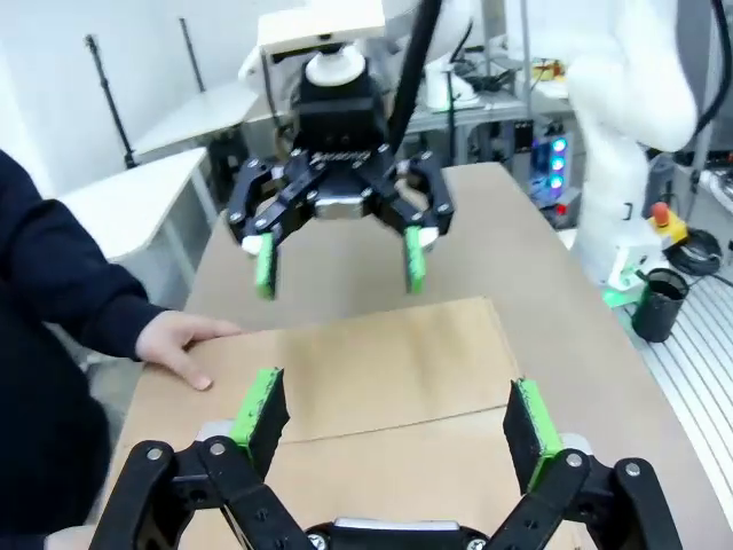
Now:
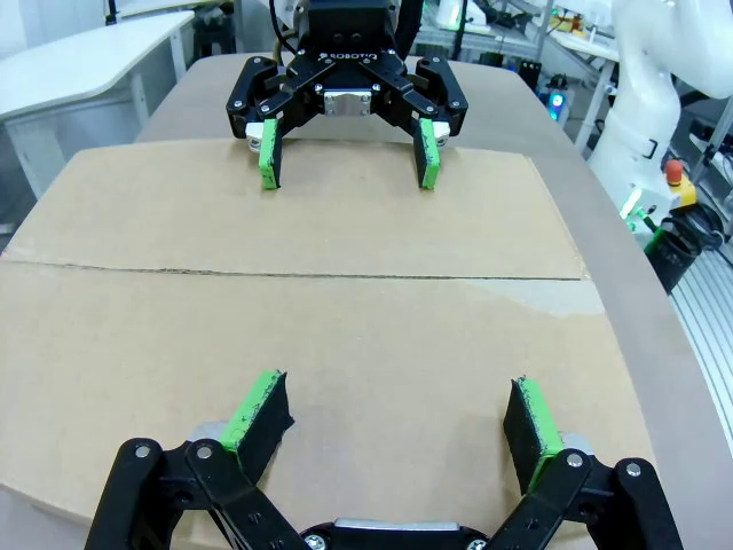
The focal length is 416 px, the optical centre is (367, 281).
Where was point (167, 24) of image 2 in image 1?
[187, 165]
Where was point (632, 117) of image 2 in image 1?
[604, 186]
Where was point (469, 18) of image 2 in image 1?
[456, 95]
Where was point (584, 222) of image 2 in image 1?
[564, 311]
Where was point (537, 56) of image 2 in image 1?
[528, 114]
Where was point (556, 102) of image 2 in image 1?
[557, 147]
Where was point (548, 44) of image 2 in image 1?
[534, 97]
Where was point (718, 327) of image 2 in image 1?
[723, 350]
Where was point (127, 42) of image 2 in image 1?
[152, 190]
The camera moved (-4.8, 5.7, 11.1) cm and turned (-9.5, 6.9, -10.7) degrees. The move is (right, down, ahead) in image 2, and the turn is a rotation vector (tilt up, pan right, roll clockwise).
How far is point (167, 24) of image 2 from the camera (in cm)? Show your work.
Same point in image 1: (187, 165)
Lens distortion: too large to triangulate
Depth by eye ≈ 87.3 cm
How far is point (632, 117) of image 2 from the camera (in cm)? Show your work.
Same point in image 1: (604, 186)
Lens distortion: too large to triangulate
Depth by eye ≈ 48.9 cm
